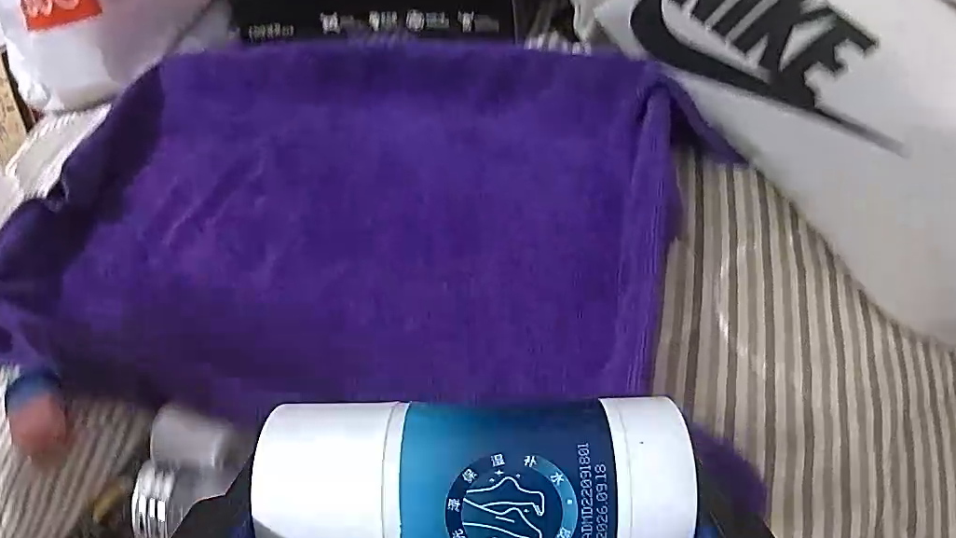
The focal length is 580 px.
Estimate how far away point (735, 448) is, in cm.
18.3
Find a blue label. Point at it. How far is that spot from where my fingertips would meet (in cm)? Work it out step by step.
Where the fingertips would meet: at (481, 454), depth: about 12.9 cm
Blue label: at (508, 492), depth: about 8.4 cm
Forward = object depth - fingertip depth = 8.4 - 12.9 = -4.5 cm
Right of the fingertips: about 0.4 cm
Down from the fingertips: about -0.6 cm
Total distance = sqrt(forward^2 + right^2 + down^2) = sqrt((-4.5)^2 + 0.4^2 + (-0.6)^2) = 4.6 cm
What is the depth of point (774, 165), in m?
0.218
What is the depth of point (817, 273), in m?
0.219
